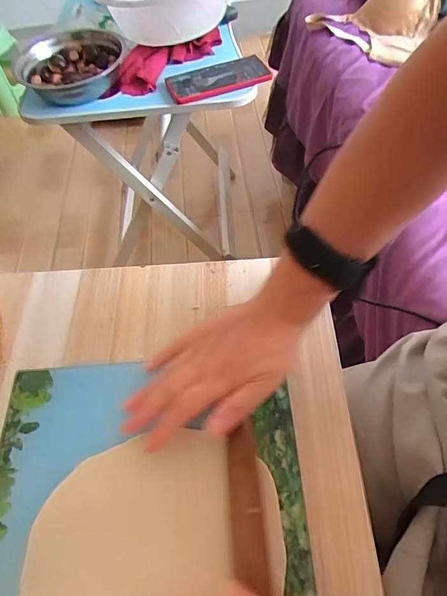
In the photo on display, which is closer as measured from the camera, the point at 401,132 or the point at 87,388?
the point at 401,132

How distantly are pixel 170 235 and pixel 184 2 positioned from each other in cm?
79.4

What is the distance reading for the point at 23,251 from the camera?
4.225 ft

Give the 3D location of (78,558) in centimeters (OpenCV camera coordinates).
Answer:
(-10.2, 18.2, 29.5)

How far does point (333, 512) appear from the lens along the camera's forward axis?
31.9cm

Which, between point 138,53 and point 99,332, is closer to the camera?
point 99,332

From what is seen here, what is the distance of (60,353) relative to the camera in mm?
405

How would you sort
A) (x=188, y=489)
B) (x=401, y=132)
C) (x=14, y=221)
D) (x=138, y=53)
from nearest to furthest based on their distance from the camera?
(x=401, y=132) < (x=188, y=489) < (x=138, y=53) < (x=14, y=221)

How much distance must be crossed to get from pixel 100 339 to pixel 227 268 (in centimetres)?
14.9

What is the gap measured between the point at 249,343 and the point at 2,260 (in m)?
1.190

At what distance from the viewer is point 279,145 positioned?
1.063m

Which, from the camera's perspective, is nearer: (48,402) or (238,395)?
(238,395)

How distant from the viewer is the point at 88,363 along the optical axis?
1.303 ft

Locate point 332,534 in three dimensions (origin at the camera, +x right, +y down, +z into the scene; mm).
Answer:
(80, 174, 309)

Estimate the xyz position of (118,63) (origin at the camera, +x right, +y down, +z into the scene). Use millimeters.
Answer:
(-177, -396, 713)

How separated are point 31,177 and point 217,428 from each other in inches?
54.37

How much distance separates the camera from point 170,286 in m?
0.443

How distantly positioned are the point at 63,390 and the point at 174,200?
3.507ft

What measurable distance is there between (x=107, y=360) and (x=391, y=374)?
26.9 cm

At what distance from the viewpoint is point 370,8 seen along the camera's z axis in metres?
0.798

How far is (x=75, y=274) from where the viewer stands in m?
0.456

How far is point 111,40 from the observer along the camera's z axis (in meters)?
0.749

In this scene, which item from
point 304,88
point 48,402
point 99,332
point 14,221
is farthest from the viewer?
point 14,221
